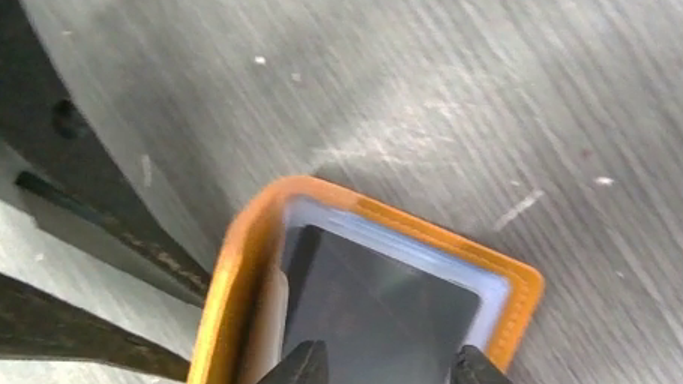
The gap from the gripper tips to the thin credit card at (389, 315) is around 2.0 cm.
